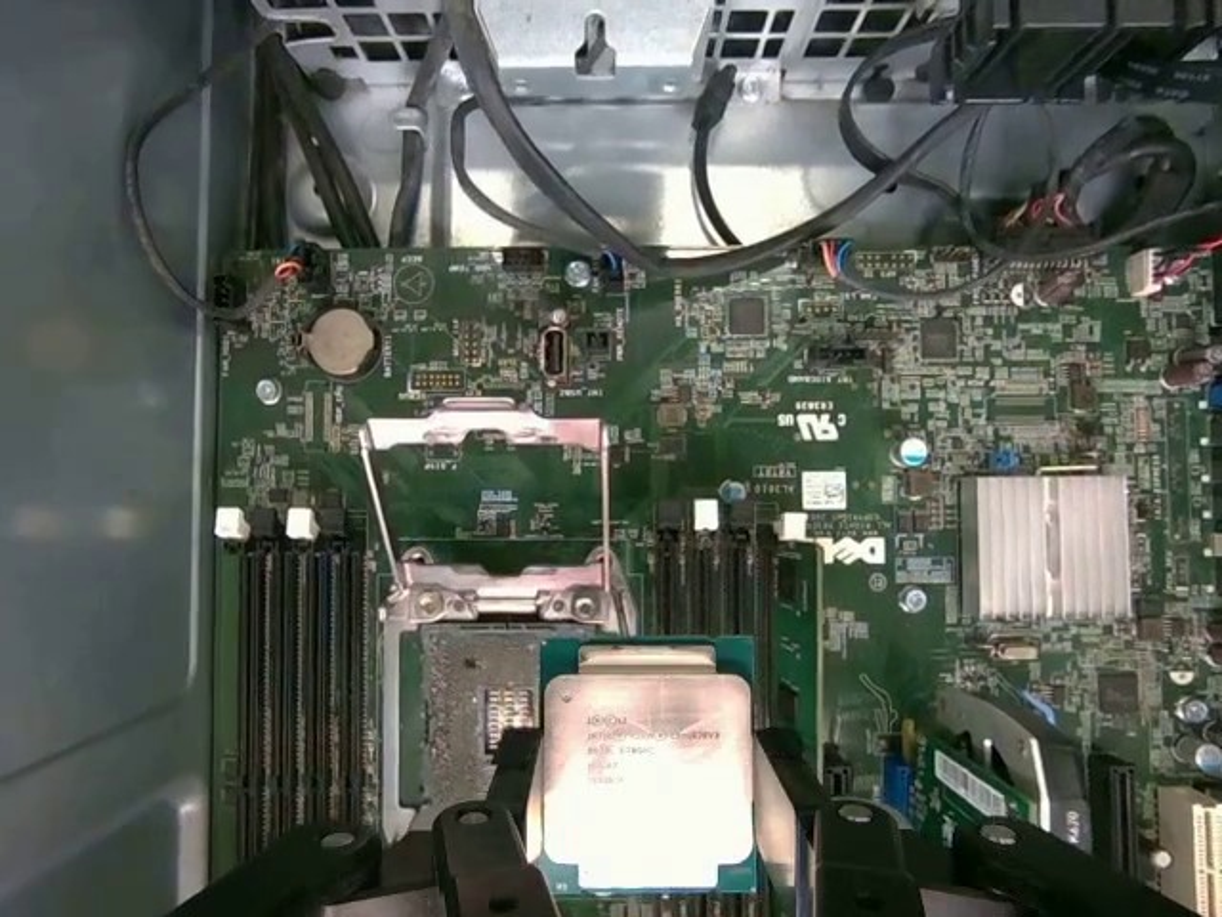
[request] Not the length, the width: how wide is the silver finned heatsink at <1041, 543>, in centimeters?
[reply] 4.6 cm
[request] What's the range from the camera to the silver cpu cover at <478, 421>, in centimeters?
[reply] 22.8 cm
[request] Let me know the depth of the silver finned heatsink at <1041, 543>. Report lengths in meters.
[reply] 0.215 m
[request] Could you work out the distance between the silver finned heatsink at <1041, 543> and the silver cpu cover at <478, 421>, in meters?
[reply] 0.167 m
